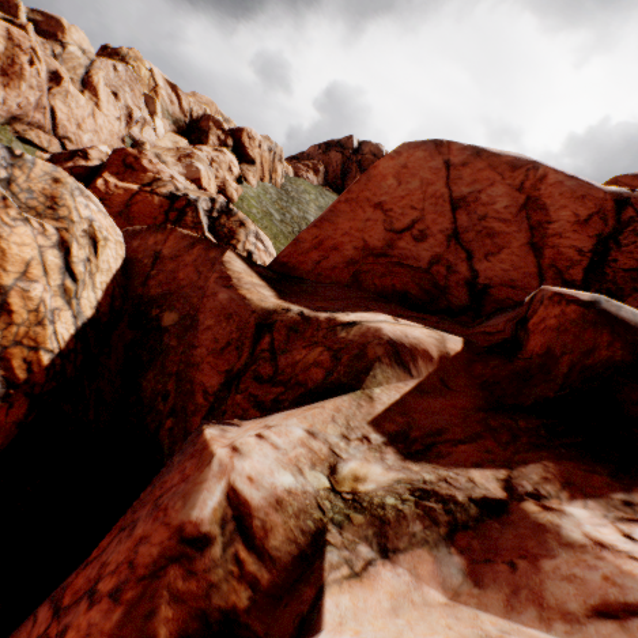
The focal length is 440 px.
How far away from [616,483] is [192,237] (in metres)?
17.3

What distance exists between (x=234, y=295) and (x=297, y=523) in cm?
913

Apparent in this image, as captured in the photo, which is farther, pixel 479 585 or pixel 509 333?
pixel 509 333

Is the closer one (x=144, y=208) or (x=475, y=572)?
(x=475, y=572)

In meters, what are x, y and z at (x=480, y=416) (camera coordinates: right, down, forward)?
(3.77, 2.25, 10.40)

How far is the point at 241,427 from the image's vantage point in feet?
30.3

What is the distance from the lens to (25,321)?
12.9 metres

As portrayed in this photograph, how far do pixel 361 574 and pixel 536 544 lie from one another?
2.61m

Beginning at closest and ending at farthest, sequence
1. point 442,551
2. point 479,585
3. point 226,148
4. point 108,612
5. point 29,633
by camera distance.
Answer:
1. point 108,612
2. point 479,585
3. point 442,551
4. point 29,633
5. point 226,148

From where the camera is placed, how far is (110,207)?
22.1 meters

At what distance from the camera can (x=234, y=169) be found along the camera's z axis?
48.4 meters

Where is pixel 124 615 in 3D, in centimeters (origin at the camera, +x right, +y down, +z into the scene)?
(-256, 387, 589)

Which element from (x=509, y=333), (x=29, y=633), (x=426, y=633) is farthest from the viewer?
(x=509, y=333)

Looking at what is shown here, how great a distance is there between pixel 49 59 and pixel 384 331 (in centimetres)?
2912

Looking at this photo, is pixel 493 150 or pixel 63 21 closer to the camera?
pixel 493 150

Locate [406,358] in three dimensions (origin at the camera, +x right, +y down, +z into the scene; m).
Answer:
(2.26, 0.99, 11.49)

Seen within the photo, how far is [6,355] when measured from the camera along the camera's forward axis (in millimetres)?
12359

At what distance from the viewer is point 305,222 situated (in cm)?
5207

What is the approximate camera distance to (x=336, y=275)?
22728 mm

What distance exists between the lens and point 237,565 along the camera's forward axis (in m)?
6.38

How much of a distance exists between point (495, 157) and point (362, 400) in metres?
18.3

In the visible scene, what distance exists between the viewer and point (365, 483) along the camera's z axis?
7.86 metres

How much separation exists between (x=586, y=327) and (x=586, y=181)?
1153 centimetres
